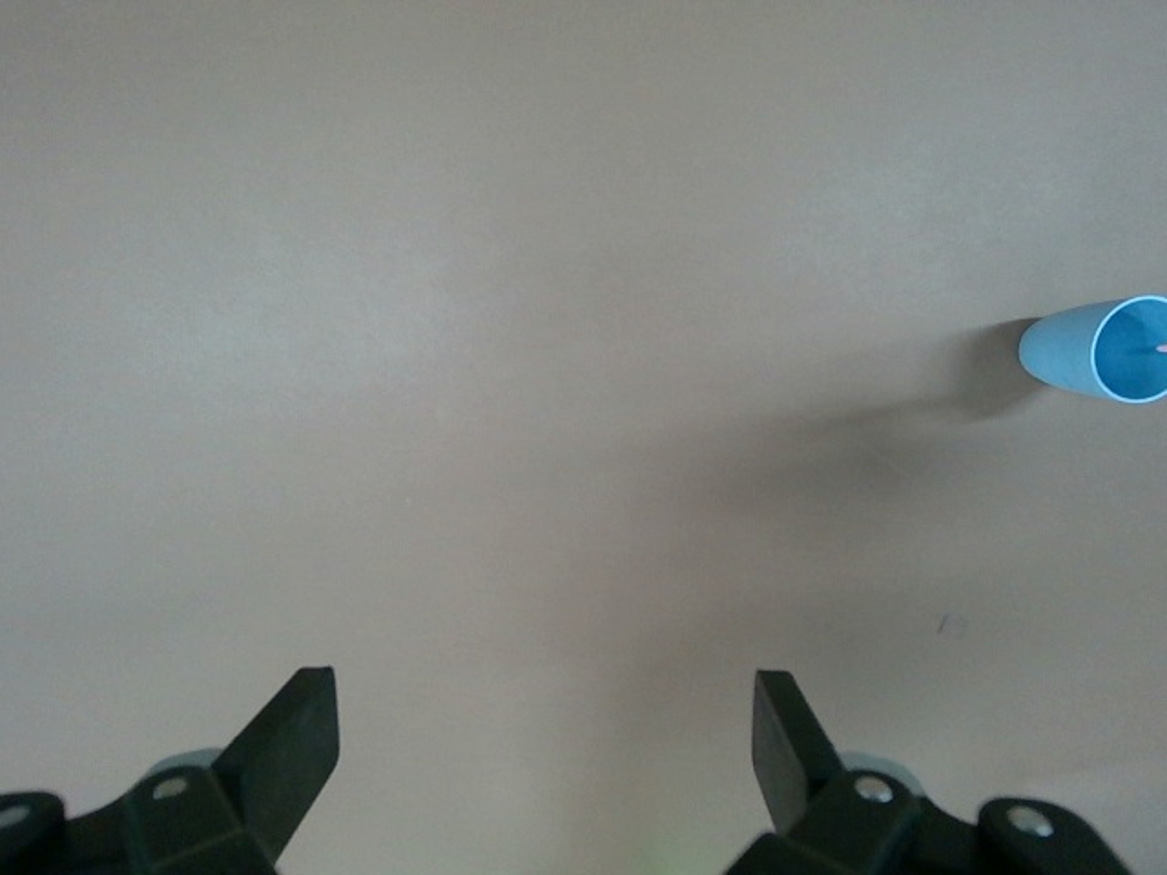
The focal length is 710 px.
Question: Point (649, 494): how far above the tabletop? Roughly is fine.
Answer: It's 0 millimetres up.

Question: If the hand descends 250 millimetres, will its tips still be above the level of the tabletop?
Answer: Yes

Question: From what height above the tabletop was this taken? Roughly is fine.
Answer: The camera is at 603 millimetres.

